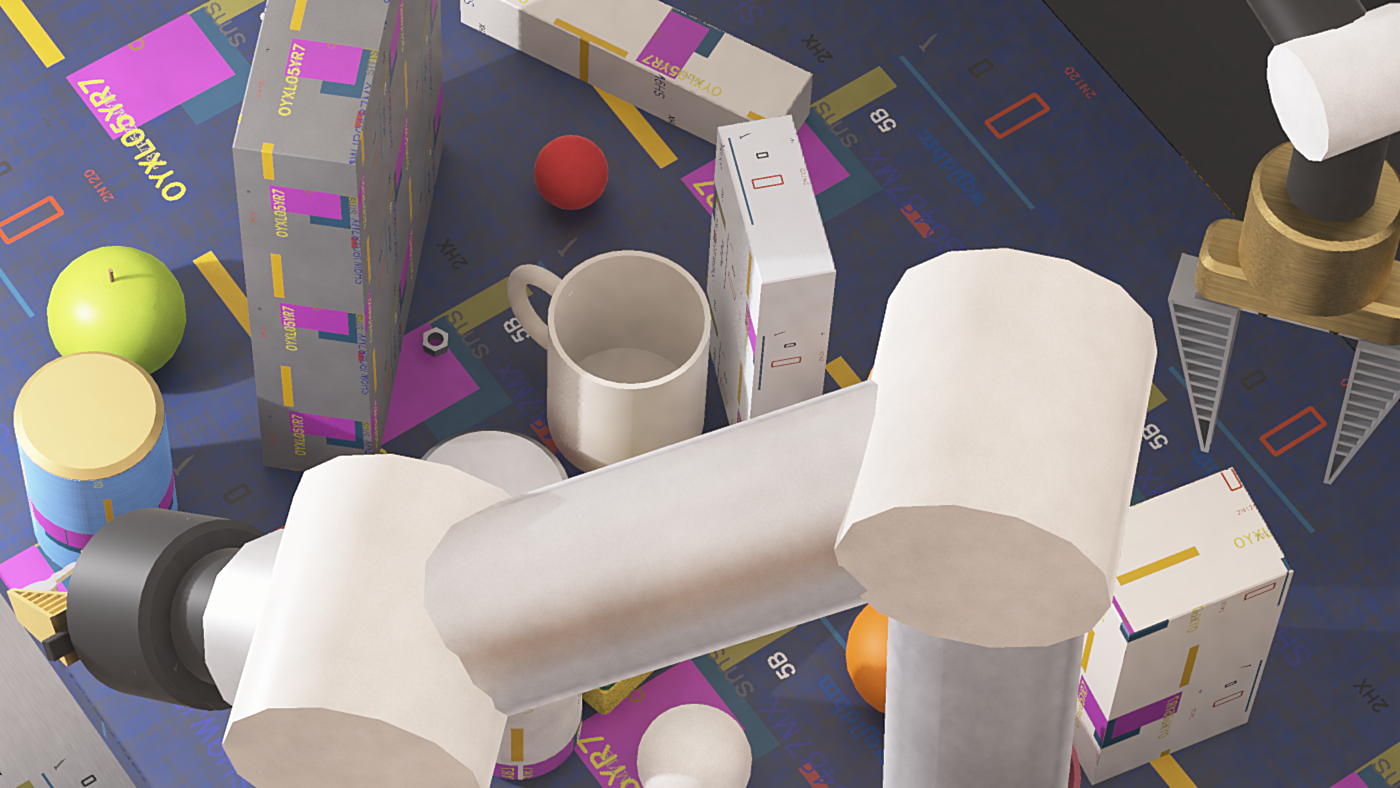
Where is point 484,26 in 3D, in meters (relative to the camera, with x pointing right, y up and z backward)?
(-0.118, 0.202, -2.479)

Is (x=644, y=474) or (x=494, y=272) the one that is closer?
(x=644, y=474)

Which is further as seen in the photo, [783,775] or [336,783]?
[783,775]

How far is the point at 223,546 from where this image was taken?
1829mm

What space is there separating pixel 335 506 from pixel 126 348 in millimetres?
615

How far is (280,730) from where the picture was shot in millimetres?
1697

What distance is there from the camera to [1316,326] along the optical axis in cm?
209.9

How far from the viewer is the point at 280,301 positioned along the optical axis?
86.48 inches

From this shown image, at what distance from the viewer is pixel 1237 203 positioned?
8.869 ft

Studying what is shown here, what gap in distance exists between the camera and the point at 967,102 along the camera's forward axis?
97.34 inches

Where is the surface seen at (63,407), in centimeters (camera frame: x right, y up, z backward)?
(-31.4, -0.7, -222.7)

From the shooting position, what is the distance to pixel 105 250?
2.334 meters

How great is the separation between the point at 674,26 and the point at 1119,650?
487 millimetres

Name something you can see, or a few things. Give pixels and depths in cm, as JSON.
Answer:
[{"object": "mug", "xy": [619, 354], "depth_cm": 237.8}, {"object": "box", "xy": [1180, 627], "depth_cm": 214.2}]

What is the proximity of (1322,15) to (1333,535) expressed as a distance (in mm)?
427

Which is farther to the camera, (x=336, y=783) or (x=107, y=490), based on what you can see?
(x=107, y=490)

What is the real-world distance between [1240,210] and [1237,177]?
27mm

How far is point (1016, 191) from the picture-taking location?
2.444 meters
